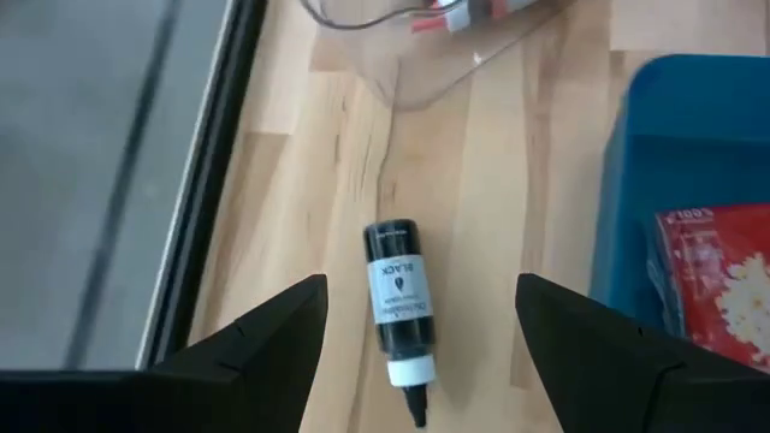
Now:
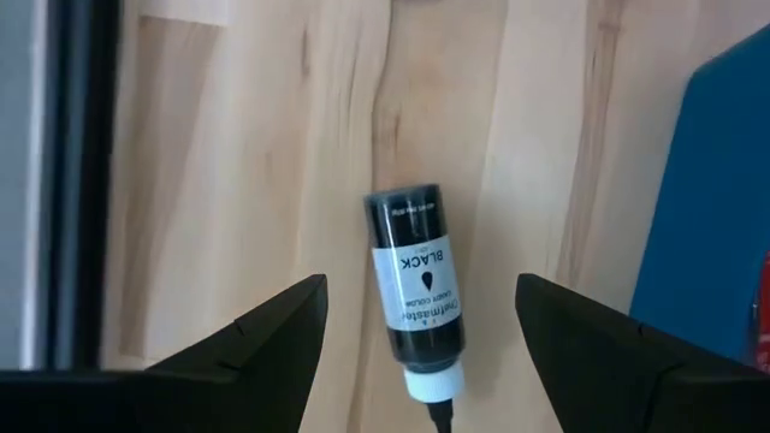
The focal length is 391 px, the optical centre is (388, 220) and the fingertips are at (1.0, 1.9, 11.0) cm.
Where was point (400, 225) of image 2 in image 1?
[384, 245]
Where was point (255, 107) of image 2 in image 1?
[304, 181]
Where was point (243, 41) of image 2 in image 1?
[301, 143]
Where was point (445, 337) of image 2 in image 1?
[415, 330]
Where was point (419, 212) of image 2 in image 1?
[395, 235]
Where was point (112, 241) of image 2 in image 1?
[206, 270]
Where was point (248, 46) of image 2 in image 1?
[303, 145]
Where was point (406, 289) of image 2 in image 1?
[384, 290]
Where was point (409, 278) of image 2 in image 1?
[386, 282]
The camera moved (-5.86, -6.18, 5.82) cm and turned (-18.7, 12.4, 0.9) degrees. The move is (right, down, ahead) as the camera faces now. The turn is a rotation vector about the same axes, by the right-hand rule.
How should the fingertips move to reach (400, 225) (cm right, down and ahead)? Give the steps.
Match in image 1: (384, 245)
Lens distortion: small
Corrected for the turn = (384, 245) rotated by (18.7, -12.4, -0.9) degrees = (295, 114)
Parallax in y = 114 - 225 = -111 px
Pixels from centre = 114 - 220 = -106 px
Depth = (focal length * move down - pixels from centre * move ahead) / parallax = (391 * (-6.18) - (-106) * 5.82) / (-111) = (-2416.38 - (-616.92)) / (-111) = -1799.46 / (-111) = 16.2 cm
Right of the camera = (x - centre x) * depth / focal length = (400 - 388) * 16.2 / 391 = 0.5 cm
Down from the camera = (y - centre y) * depth / focal length = (225 - 220) * 16.2 / 391 = 0.2 cm
Offset = (right, down, depth) - fingertips = (0.5, 0.2, 16.2) - (1.0, 1.9, 11.0) = (-0.5, -1.7, 5.2) cm
Between the fingers? no
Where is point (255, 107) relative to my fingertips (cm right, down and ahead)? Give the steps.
Match in image 1: (304, 181)
Lens distortion: small
Corrected for the turn = (304, 181) rotated by (18.7, -12.4, -0.9) degrees = (194, 35)
Parallax in y = 35 - 107 = -72 px
Pixels from centre = 35 - 220 = -185 px
Depth = (focal length * move down - pixels from centre * move ahead) / parallax = (391 * (-6.18) - (-185) * 5.82) / (-72) = (-2416.38 - (-1076.7)) / (-72) = -1339.68 / (-72) = 18.6 cm
Right of the camera = (x - centre x) * depth / focal length = (255 - 388) * 18.6 / 391 = -6.3 cm
Down from the camera = (y - centre y) * depth / focal length = (107 - 220) * 18.6 / 391 = -5.4 cm
Offset = (right, down, depth) - fingertips = (-6.3, -5.4, 18.6) - (1.0, 1.9, 11.0) = (-7.3, -7.3, 7.6) cm
Between the fingers? no
